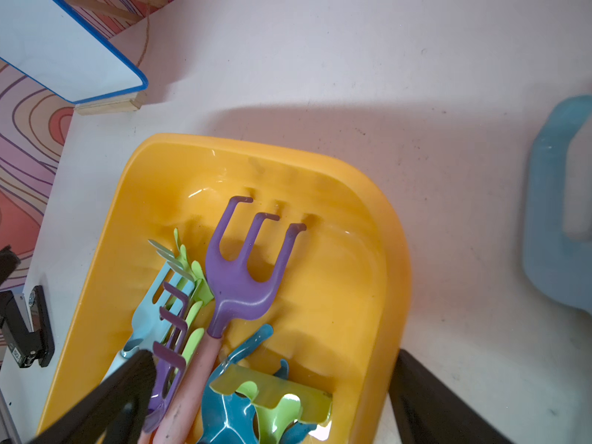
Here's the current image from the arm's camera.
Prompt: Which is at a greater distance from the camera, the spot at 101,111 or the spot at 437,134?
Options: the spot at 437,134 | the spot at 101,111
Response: the spot at 101,111

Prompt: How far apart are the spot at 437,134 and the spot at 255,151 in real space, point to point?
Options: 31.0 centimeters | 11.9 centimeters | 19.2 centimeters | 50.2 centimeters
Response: 11.9 centimeters

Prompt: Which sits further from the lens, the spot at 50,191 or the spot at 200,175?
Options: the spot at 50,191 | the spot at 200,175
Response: the spot at 50,191

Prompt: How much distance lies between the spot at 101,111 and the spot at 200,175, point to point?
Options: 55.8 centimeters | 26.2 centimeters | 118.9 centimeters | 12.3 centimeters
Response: 26.2 centimeters

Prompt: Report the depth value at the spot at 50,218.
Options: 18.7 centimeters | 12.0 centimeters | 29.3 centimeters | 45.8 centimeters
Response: 45.8 centimeters

